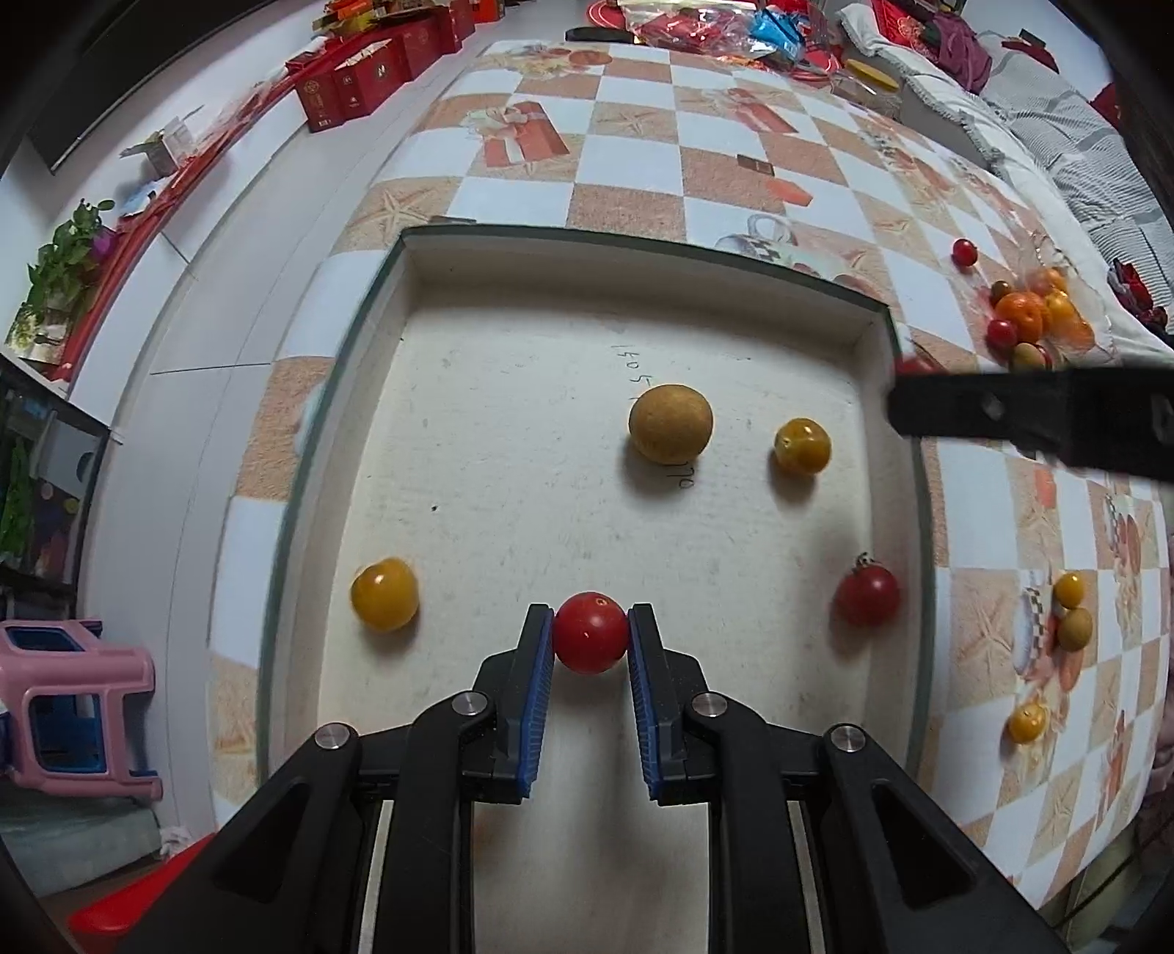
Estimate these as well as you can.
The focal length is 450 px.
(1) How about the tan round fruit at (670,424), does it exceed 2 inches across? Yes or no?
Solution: No.
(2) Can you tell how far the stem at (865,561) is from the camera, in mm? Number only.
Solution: 141
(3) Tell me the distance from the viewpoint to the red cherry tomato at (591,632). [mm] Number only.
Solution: 110
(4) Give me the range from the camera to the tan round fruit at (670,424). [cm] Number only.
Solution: 13.5
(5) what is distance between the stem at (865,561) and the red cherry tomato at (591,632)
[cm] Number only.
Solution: 10.4
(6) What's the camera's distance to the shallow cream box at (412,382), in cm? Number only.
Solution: 16.3
